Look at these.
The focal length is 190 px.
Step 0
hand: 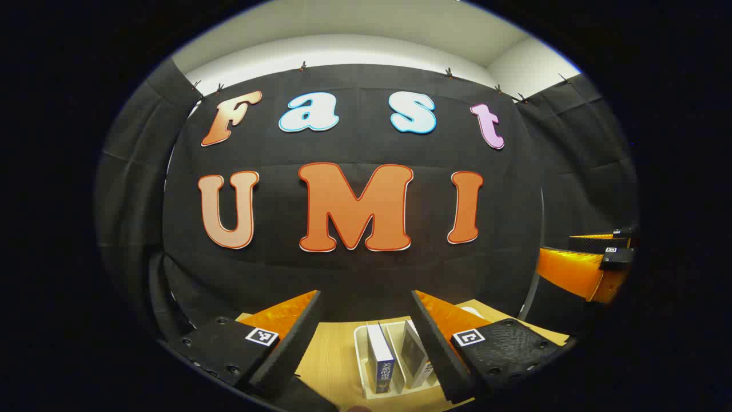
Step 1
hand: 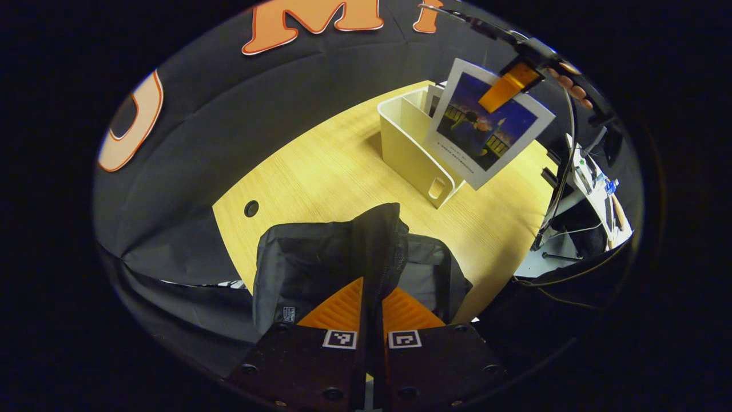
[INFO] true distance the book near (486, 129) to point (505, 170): 0.38 m
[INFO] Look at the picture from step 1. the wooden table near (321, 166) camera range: 0.50 m
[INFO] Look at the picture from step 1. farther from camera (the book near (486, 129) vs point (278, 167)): Point (278, 167)
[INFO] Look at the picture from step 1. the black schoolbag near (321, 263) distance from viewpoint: 0.34 m
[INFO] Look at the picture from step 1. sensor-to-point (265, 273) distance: 0.30 m
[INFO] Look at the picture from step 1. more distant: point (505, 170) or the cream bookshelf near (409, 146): Point (505, 170)
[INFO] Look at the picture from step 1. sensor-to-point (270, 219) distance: 0.45 m
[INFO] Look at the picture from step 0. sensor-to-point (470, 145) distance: 0.62 m
